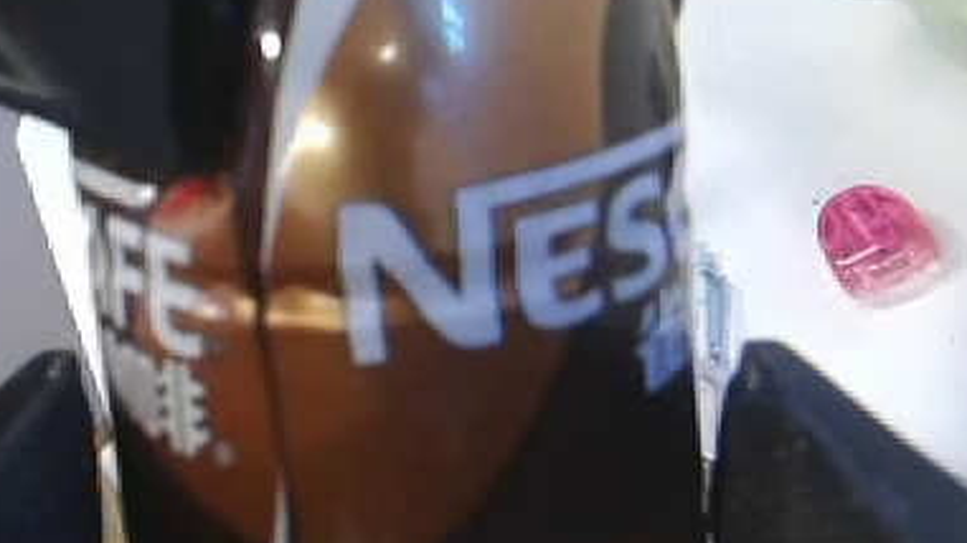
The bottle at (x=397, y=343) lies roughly 2.9 centimetres from the fingertips.
